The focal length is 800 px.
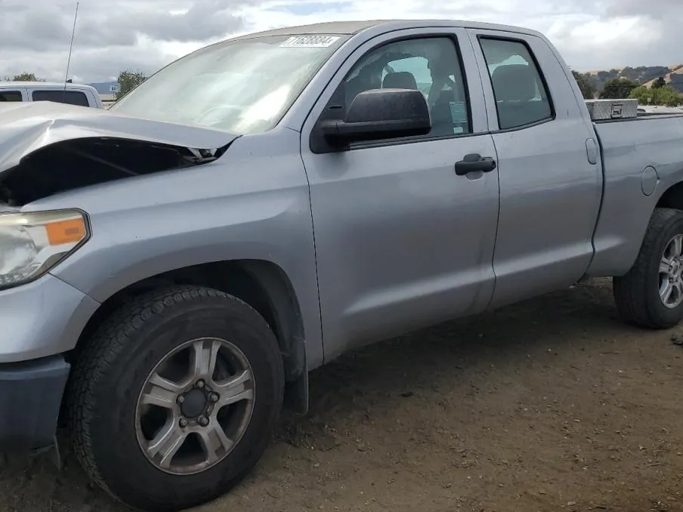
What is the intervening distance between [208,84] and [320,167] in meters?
0.92

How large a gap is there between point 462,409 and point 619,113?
2339 millimetres

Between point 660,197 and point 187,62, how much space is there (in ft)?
9.99

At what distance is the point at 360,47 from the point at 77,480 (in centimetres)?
220

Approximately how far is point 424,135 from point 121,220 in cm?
159

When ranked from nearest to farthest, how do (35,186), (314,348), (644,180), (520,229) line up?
(35,186)
(314,348)
(520,229)
(644,180)

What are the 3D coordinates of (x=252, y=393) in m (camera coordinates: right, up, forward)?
(-0.34, -0.52, 3.03)

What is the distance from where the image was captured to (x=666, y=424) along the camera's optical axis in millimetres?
3923

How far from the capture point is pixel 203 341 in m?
2.86

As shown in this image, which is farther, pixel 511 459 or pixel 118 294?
pixel 511 459

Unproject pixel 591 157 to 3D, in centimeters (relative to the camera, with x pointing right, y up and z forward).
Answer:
(137, 54, 449)

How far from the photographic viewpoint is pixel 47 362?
256 centimetres

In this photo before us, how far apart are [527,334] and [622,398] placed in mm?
1058

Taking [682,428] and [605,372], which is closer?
[682,428]

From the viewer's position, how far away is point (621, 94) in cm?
2453

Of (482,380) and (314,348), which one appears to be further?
(482,380)

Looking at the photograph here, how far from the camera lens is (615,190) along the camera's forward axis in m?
4.65

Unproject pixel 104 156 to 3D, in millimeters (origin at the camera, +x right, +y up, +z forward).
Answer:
(-854, 359, 2844)

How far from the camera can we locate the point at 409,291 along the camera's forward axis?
11.9 ft

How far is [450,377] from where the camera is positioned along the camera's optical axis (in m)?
4.40

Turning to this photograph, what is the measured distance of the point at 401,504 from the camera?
3.10 m

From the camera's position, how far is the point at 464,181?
12.4ft

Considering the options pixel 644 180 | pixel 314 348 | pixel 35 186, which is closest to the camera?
pixel 35 186
